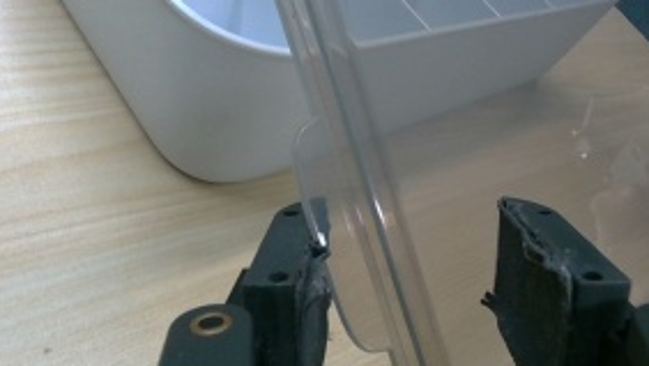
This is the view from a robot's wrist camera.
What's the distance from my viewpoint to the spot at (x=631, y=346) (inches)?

~2.4 inches

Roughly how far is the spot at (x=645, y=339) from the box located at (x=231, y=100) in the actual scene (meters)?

~0.142 meters

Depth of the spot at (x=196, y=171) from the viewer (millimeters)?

~202 millimeters

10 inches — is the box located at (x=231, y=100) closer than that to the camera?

yep

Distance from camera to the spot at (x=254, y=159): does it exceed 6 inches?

yep

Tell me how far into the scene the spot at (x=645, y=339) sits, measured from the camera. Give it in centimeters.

~5.9 centimeters

